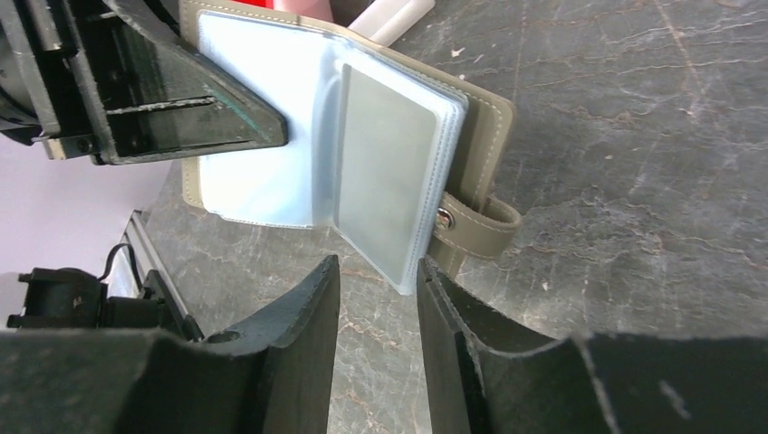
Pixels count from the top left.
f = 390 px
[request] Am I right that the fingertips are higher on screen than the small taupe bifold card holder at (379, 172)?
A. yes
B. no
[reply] B
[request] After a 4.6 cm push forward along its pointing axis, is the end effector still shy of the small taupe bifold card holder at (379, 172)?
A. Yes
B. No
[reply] B
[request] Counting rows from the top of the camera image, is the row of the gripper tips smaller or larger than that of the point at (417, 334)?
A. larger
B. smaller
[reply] B
